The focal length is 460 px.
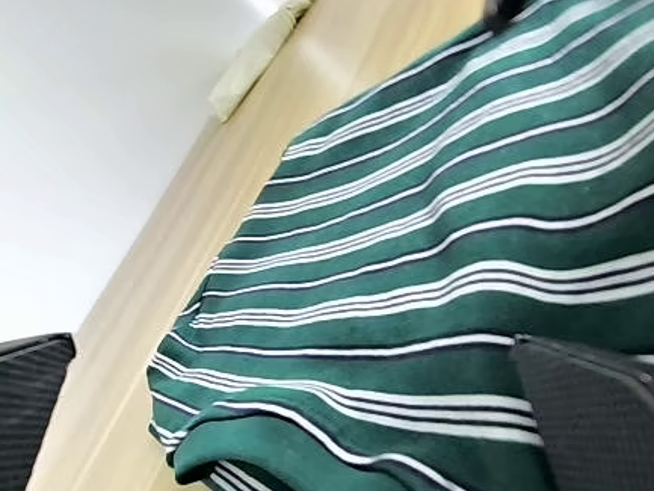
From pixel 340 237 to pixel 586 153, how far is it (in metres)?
0.110

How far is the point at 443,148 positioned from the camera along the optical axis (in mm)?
199

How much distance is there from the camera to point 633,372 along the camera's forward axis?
67 millimetres

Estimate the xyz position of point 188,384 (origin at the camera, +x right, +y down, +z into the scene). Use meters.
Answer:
(-0.079, 0.079, 0.247)

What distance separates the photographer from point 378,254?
0.191m

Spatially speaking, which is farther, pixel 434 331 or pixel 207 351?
pixel 207 351

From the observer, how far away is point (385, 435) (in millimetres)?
128

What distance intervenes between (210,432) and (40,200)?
1.871ft

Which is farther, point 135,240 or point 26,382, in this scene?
point 135,240

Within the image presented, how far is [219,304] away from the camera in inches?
11.43

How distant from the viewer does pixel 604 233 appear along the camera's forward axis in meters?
0.122

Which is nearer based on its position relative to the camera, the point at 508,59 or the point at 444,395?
the point at 444,395

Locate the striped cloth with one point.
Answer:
(473,247)

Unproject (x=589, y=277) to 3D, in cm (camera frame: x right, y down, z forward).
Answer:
(6.4, 0.8, 11.9)

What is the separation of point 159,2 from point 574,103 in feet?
2.603

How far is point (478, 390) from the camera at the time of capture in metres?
0.119

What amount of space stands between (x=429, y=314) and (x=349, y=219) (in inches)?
3.76

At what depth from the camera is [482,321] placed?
0.128 metres
